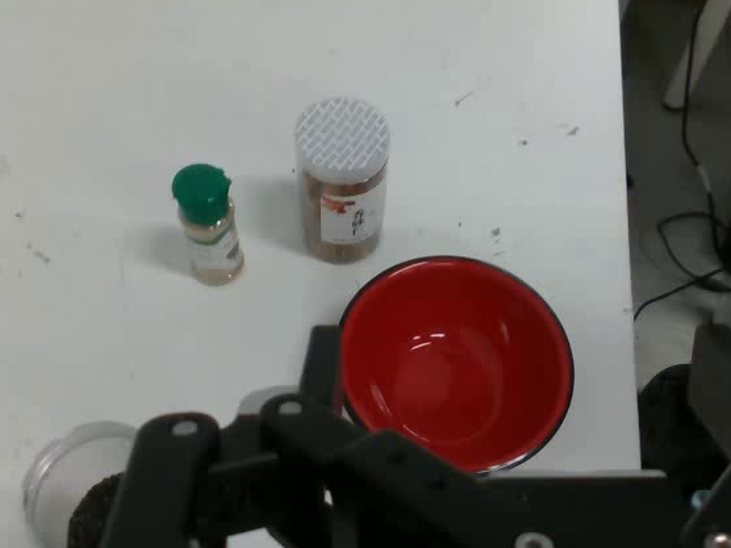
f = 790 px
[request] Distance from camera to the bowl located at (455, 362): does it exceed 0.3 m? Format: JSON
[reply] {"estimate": true}
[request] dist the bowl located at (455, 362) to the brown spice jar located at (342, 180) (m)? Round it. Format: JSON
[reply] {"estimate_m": 0.15}
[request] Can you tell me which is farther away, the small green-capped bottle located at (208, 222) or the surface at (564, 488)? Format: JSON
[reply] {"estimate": "small green-capped bottle located at (208, 222)"}
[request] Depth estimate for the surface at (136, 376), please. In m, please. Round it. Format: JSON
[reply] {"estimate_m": 0.55}
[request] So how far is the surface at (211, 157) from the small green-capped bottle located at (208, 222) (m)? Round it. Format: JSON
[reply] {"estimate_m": 0.14}
